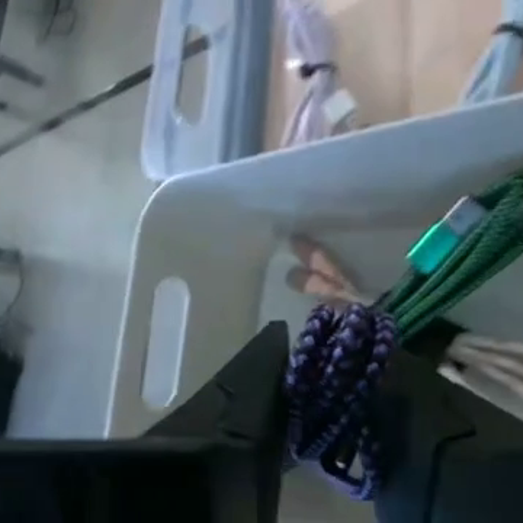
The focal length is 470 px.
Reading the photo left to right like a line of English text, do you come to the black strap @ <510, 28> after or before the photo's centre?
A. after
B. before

A.

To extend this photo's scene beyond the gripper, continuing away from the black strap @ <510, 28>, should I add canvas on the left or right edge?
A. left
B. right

A.

